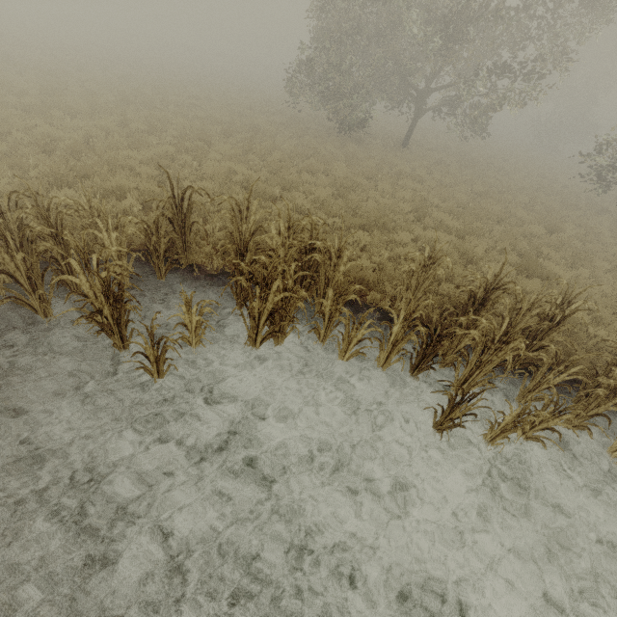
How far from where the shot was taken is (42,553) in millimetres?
2977

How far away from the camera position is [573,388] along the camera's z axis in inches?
237

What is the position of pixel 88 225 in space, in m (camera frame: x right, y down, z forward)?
(-4.21, -1.59, 5.89)

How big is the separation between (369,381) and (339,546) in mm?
2433

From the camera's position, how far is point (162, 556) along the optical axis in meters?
3.14

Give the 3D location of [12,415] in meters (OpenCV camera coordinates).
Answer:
(-3.68, 1.32, 3.83)

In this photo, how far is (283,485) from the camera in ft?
12.7

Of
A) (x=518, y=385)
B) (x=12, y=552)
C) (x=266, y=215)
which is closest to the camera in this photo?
(x=12, y=552)

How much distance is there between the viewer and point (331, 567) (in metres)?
3.37

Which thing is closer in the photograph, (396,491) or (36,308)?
(396,491)

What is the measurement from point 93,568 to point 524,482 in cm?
546

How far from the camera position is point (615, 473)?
16.0ft

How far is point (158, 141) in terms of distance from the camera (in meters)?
12.2

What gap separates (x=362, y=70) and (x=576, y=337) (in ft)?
55.1

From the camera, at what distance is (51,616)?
2695 mm

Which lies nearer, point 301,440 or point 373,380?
point 301,440

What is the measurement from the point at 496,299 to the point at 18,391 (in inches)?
290

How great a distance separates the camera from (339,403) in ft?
16.2

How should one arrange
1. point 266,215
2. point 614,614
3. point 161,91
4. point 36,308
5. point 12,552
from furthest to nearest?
point 161,91 → point 266,215 → point 36,308 → point 614,614 → point 12,552

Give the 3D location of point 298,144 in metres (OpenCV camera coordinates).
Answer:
(-0.53, -8.60, 16.14)

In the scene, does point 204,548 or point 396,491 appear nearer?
point 204,548
